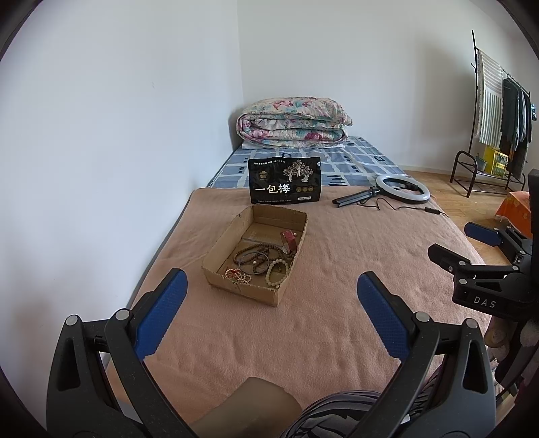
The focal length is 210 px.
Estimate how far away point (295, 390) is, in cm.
23.1
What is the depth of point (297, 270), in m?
0.452
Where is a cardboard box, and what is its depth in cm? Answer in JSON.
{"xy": [261, 224], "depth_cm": 59.5}
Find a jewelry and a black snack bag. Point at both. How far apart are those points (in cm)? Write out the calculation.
Jewelry: at (279, 260), depth ~ 45.0 cm
Black snack bag: at (278, 180), depth ~ 65.7 cm
Gap across the image ~ 21.0 cm
Depth gap = 65.7 - 45.0 = 20.7 cm
Straight-line distance = sqrt(gap across the image**2 + depth gap**2) = sqrt(21.0**2 + 20.7**2) = 29.5 cm
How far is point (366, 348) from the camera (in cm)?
27.8
